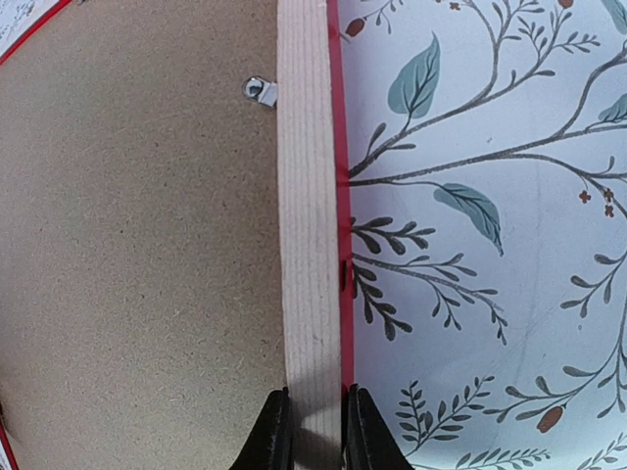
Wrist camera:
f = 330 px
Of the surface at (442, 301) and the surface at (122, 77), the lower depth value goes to the surface at (442, 301).
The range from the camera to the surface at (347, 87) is 10.4 centimeters.
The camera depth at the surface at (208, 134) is 10.9 centimeters.
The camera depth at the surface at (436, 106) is 9.5 centimeters.
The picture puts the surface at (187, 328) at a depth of 11.2 centimeters.
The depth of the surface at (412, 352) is 9.7 centimeters.
